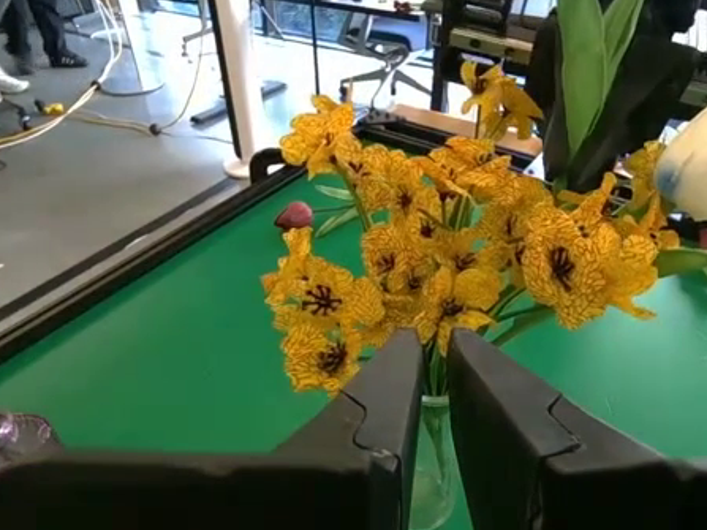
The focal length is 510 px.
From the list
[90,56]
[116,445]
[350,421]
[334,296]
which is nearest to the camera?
[350,421]

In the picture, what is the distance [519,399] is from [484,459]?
0.011 metres

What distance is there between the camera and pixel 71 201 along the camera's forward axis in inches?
92.43

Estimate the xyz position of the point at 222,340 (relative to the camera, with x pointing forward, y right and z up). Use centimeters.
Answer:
(49.8, -12.6, -7.3)

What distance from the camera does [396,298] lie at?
0.195 m

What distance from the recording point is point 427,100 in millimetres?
3182

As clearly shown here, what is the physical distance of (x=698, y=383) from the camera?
1.481 ft

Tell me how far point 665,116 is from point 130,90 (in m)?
3.726

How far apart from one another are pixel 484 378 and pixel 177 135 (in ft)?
10.090

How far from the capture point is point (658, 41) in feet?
0.764

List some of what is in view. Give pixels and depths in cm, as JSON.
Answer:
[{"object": "yellow-orange sprays", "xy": [445, 246], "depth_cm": 19.3}]

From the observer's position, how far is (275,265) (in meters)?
0.589

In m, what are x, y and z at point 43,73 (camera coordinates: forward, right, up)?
(3.574, -2.136, 1.321)

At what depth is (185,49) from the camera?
12.723 ft

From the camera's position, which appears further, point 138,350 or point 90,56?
point 90,56

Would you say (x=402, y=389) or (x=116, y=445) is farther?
(x=116, y=445)

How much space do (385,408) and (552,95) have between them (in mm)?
233

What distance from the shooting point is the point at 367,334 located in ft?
0.633
